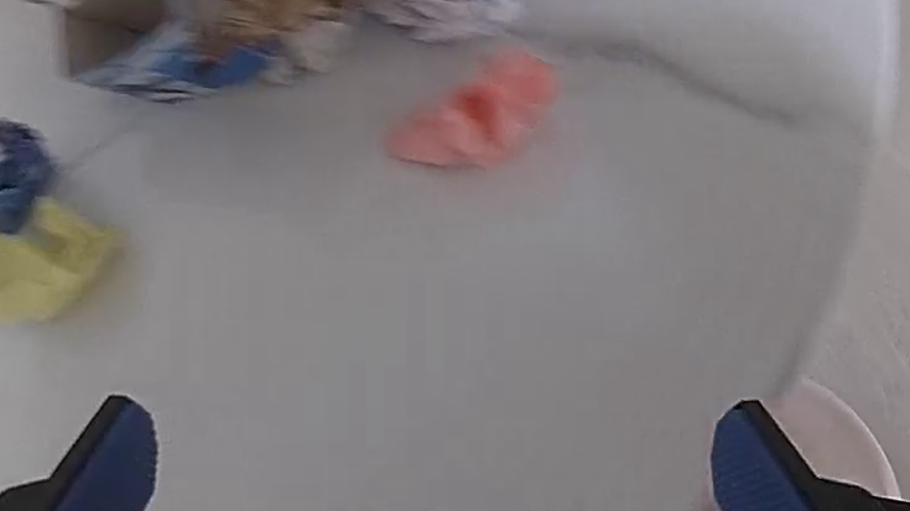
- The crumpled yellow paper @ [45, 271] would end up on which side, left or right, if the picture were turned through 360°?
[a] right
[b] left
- b
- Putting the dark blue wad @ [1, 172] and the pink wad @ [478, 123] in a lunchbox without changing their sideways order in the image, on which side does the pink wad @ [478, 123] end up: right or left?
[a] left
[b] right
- b
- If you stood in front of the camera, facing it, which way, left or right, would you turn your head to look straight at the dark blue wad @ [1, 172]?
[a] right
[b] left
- a
